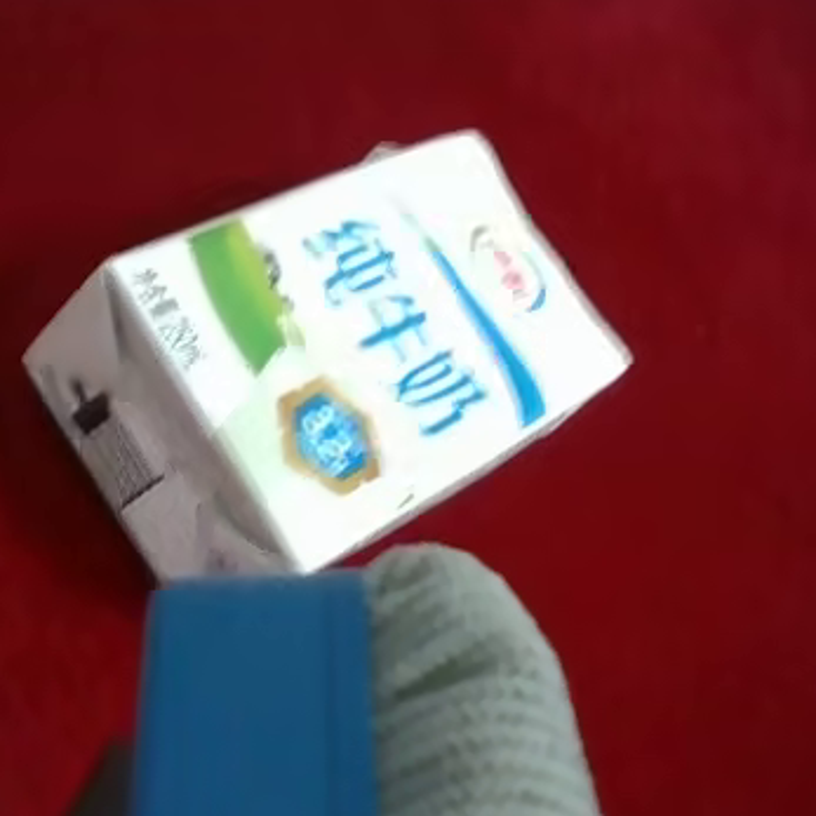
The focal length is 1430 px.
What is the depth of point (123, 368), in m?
0.250
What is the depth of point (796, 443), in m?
0.392
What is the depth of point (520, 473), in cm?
33.4
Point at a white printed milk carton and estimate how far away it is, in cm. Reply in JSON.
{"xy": [276, 379], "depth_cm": 25.0}
